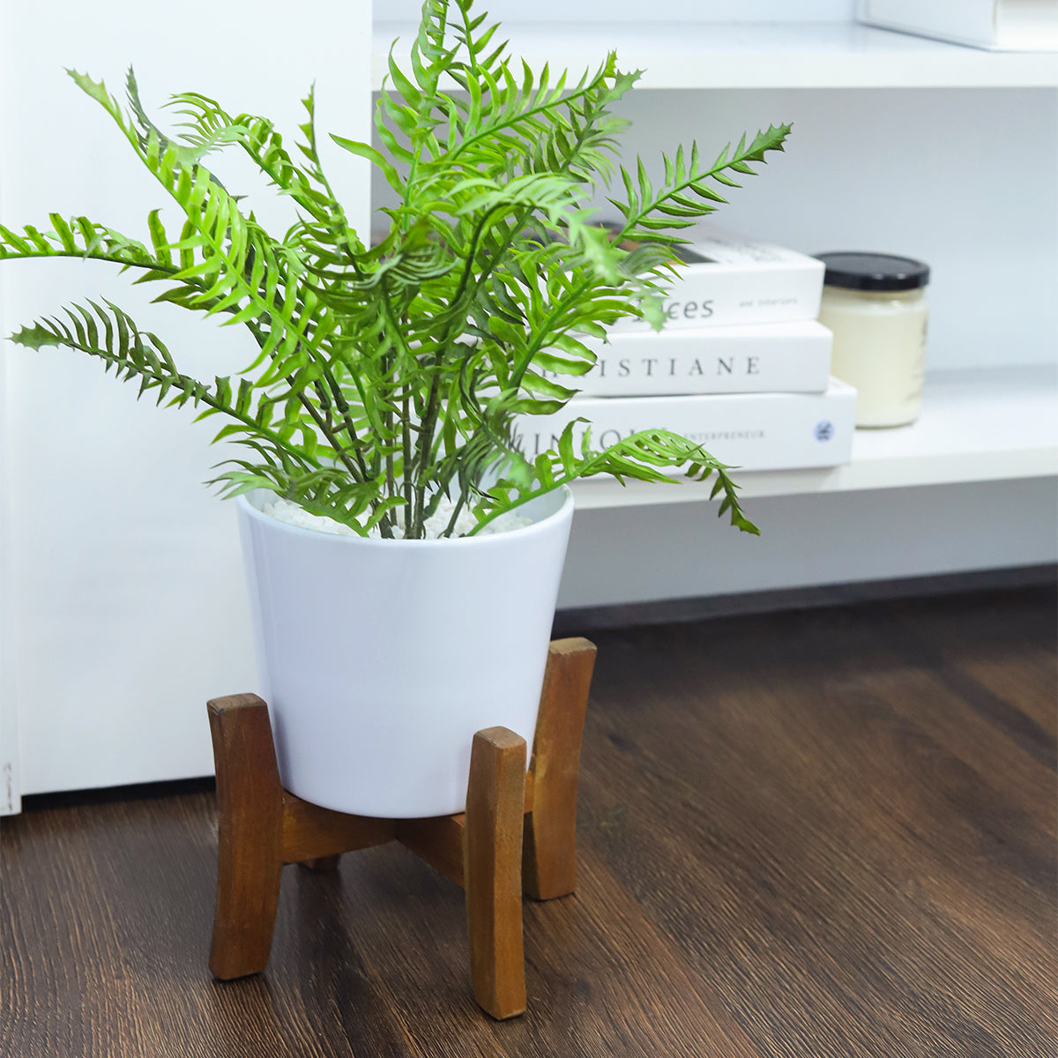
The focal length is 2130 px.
Which spans more at its longest, the glass jar at (877, 331) or the black jar lid?
The glass jar

Wider than 0.4 ft? I mean the wooden plant stand.
Yes

teleop here, will the white ceramic pot fit between the pads at 0.28 ft open?
No

